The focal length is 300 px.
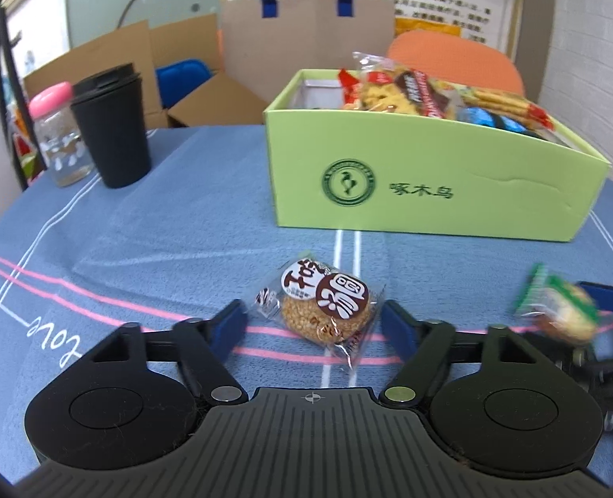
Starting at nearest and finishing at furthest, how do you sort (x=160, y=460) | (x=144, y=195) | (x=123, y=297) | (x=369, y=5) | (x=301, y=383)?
(x=160, y=460)
(x=301, y=383)
(x=123, y=297)
(x=144, y=195)
(x=369, y=5)

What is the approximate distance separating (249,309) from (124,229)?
0.481 feet

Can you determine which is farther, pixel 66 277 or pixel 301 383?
pixel 66 277

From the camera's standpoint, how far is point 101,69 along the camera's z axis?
0.32 meters

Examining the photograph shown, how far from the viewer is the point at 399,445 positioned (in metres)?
0.04

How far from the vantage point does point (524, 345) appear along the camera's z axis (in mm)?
73

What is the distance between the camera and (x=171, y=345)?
88 mm

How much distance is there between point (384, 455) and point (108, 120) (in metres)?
0.32

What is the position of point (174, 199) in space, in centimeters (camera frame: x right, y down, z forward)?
(-12.2, -4.4, 25.1)

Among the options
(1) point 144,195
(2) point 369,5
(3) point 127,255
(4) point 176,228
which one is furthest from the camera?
(2) point 369,5

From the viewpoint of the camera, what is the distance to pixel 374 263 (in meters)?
0.19

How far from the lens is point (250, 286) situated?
18.0 cm

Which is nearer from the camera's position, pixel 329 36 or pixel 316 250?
pixel 316 250

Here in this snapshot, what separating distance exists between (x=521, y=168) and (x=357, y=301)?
0.15 metres

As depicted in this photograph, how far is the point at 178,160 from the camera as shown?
11.99 inches

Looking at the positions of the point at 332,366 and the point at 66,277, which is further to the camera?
the point at 66,277

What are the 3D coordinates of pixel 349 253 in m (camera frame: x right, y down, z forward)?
(0.029, 0.003, 0.199)

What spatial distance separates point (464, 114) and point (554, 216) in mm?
116

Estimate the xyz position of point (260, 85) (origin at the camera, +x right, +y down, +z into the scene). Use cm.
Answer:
(-11.7, -40.1, 64.4)

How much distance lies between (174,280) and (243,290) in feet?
0.17

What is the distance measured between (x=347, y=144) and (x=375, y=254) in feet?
0.25

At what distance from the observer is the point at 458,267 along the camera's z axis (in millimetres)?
187

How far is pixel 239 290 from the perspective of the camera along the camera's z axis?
178mm
